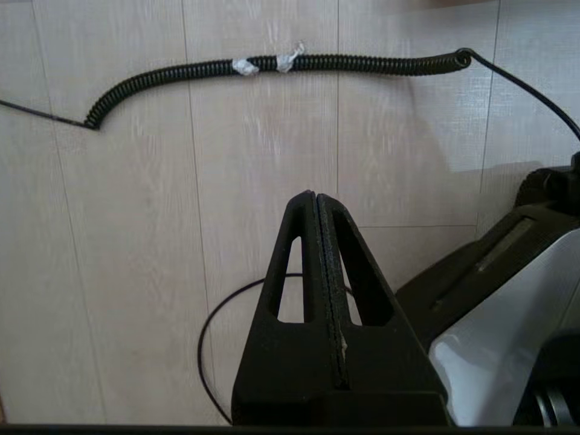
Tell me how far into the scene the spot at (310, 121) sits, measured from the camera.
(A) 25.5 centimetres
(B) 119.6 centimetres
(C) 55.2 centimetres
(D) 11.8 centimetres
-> (C)
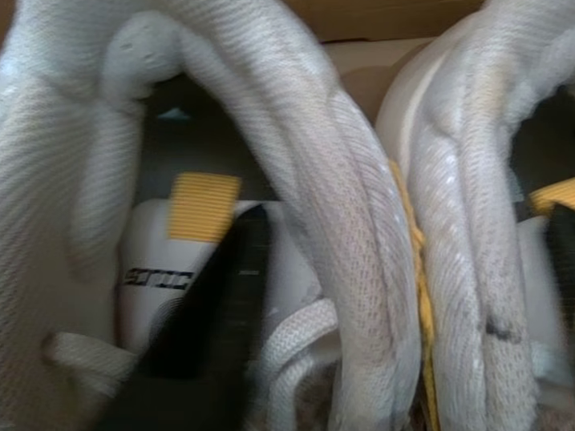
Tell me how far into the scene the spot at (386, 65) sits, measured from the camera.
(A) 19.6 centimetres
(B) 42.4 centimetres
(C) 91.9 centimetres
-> (A)
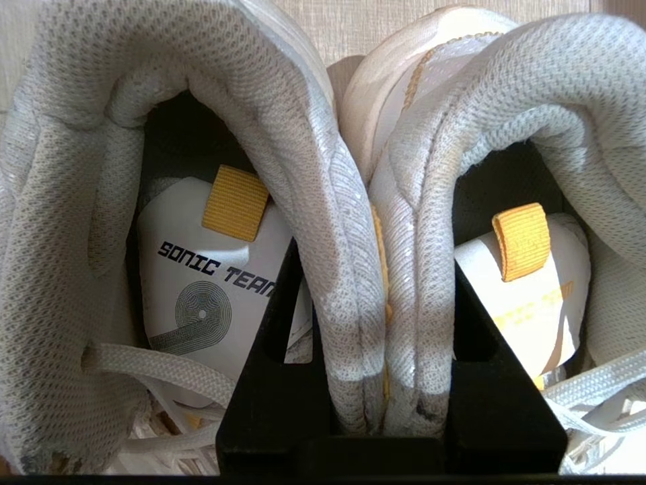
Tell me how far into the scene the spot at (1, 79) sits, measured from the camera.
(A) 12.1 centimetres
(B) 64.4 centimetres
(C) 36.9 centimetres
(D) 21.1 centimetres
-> (D)
